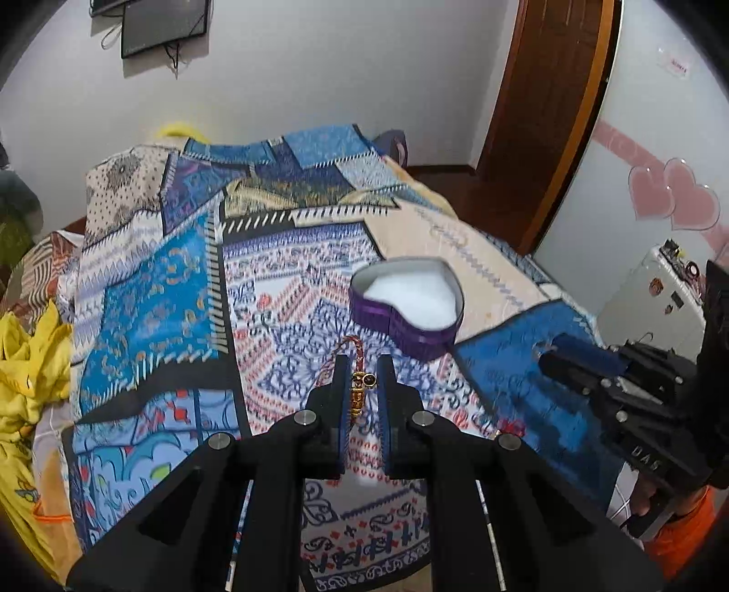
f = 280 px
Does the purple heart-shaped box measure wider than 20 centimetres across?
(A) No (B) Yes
(A) No
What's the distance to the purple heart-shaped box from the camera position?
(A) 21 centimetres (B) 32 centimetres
(A) 21 centimetres
